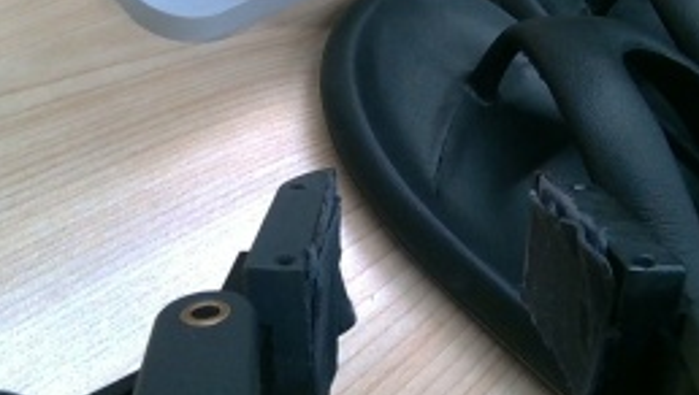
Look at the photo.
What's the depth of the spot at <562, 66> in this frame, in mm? 177 mm
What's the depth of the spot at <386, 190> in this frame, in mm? 184 mm
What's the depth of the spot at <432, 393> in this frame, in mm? 177 mm
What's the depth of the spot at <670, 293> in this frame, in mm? 73 mm
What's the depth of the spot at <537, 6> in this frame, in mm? 246 mm
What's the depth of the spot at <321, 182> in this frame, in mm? 100 mm
